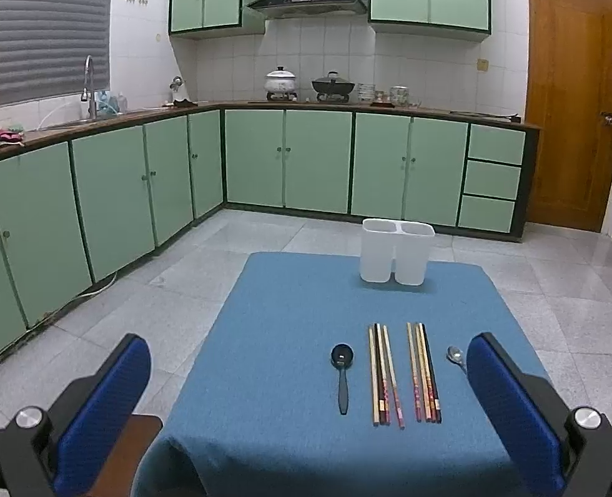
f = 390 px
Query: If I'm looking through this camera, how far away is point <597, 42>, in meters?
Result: I'd say 1.99 m.
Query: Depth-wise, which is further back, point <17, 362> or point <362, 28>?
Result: I'd go with point <362, 28>.
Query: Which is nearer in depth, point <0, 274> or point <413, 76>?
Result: The closer one is point <0, 274>.
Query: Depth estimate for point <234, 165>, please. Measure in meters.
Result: About 2.68 m from the camera.
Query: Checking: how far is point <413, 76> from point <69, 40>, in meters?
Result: ~2.35 m
